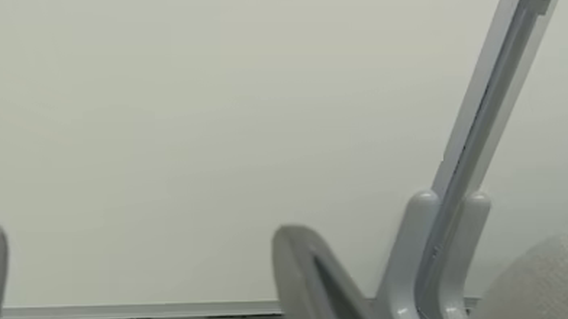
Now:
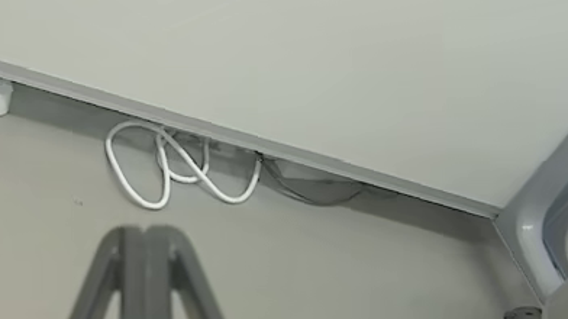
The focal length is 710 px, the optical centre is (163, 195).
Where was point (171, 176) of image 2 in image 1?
out of view
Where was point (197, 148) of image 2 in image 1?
out of view
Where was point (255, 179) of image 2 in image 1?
out of view
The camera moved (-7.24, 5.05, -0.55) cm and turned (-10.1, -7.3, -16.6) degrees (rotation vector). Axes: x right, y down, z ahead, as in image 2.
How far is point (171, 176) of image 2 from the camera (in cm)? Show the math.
Same point in image 1: out of view, so can't triangulate
Depth by eye ≈ 87.6 cm
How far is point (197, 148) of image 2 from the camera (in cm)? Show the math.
Same point in image 1: out of view, so can't triangulate
Depth by eye ≈ 93.1 cm
